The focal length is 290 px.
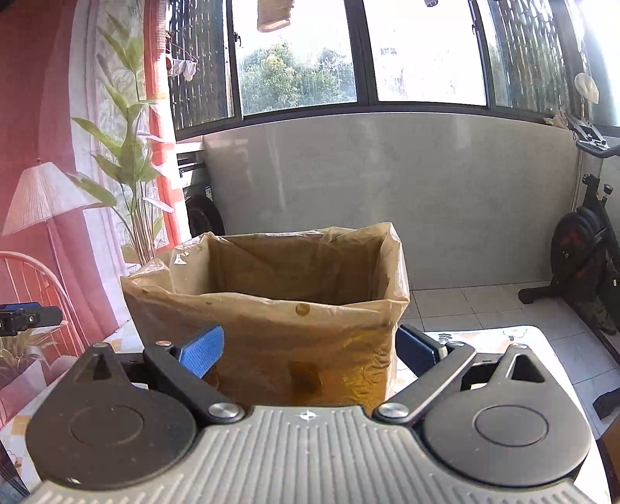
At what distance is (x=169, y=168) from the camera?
80.2cm

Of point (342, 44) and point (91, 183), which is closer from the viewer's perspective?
point (91, 183)

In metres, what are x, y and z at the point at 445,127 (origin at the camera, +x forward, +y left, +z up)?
(1.235, -0.691, 0.647)

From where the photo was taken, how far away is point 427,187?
4.470 ft

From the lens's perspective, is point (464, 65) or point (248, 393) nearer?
point (248, 393)

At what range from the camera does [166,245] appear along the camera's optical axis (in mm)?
812

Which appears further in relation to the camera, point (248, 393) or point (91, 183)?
point (91, 183)

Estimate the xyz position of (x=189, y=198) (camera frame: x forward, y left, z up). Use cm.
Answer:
(125.8, 54.9, 27.1)

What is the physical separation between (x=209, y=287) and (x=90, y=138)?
0.496 meters

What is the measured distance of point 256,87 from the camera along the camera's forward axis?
1435 millimetres

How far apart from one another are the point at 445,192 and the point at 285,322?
4.603 ft

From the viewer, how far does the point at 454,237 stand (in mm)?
1429

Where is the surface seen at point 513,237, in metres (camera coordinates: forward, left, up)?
(1.358, -1.182, 0.106)

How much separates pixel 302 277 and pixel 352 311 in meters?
0.217

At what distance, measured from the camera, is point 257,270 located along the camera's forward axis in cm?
43.8

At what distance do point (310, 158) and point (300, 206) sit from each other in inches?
10.08

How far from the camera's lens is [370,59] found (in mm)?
1287

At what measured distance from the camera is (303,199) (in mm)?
1493

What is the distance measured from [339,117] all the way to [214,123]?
0.731m

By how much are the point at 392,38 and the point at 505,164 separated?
923 millimetres

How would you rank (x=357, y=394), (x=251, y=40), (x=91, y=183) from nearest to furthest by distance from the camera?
(x=357, y=394), (x=91, y=183), (x=251, y=40)

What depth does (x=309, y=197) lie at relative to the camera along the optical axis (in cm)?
148.6

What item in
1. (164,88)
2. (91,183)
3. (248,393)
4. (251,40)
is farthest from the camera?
(251,40)
